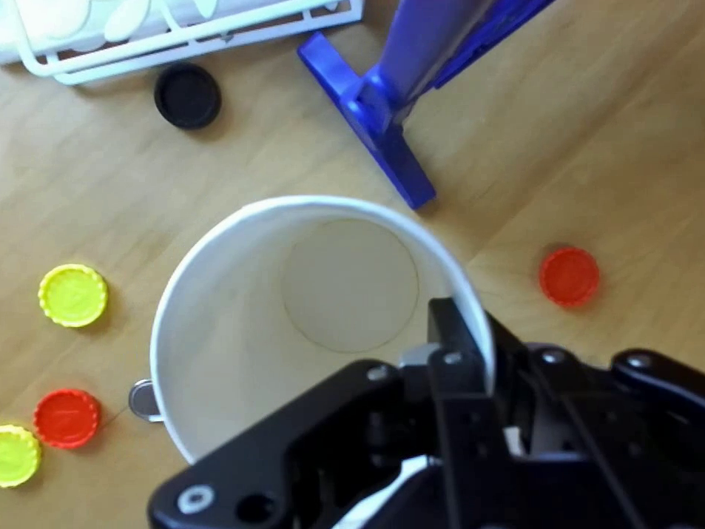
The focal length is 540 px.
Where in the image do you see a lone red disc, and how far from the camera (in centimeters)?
(570, 277), 29.4 centimeters

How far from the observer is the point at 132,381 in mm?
291

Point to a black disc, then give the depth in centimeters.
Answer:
(188, 97), 27.1 centimeters

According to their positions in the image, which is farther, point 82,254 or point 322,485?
point 82,254

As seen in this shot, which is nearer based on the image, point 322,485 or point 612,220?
point 322,485

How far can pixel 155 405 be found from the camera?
0.955 feet

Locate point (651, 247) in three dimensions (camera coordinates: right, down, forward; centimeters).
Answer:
(16.6, -0.9, 29.7)

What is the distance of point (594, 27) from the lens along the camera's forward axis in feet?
0.930

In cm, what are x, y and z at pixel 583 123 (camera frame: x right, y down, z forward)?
(12.4, -7.5, 28.9)

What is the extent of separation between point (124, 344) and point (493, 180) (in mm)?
214

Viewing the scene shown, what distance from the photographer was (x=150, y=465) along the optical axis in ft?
0.972

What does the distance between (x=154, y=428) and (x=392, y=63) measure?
0.757 ft

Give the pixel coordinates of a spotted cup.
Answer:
(347, 288)

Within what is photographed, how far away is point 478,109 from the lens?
28.5 cm

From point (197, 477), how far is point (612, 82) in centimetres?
28.8

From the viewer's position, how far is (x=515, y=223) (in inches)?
11.52

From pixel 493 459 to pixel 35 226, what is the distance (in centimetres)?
27.3

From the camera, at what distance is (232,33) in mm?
259

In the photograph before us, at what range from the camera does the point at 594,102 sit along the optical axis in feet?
0.944

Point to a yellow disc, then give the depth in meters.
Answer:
(73, 295), 0.281 meters

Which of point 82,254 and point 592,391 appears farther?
point 82,254
